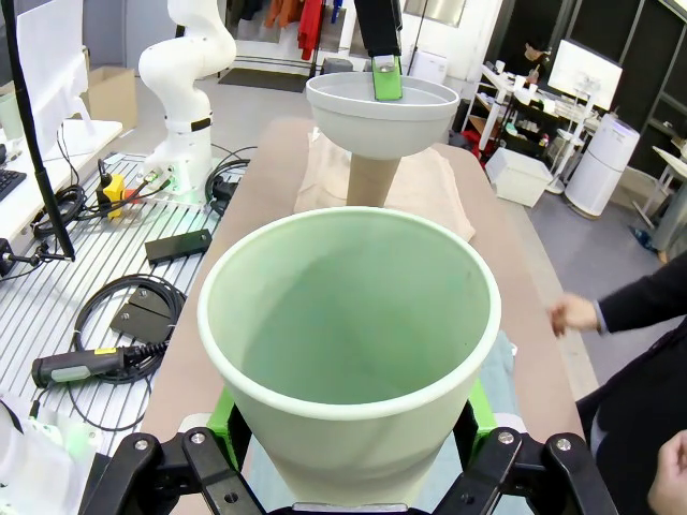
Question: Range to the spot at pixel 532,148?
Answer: 2.73m.

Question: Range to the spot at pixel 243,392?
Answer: 0.08m.

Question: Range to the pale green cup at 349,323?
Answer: 0.15m.

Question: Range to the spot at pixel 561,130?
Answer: 2.82m.

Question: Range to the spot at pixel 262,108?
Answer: 3.20m.

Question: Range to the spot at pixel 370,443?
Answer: 0.08m.

